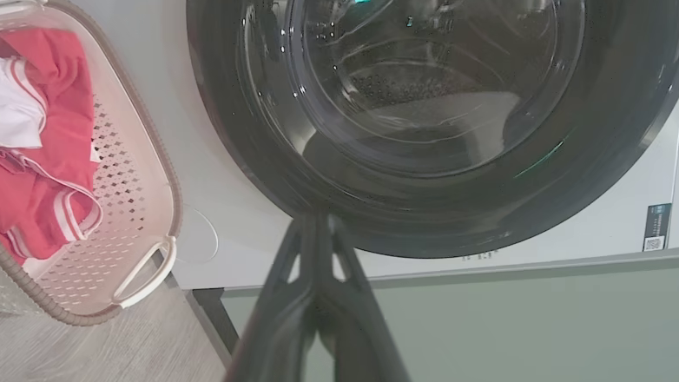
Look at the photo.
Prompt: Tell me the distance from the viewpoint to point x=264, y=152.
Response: around 50.6 cm

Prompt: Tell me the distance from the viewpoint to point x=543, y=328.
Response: around 63.0 cm

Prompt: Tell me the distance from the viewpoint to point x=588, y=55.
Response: around 41.9 cm

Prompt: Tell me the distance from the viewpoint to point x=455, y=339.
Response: around 67.1 cm

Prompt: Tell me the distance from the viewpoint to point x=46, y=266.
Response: around 48.5 cm

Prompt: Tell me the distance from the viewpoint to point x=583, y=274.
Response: around 57.3 cm

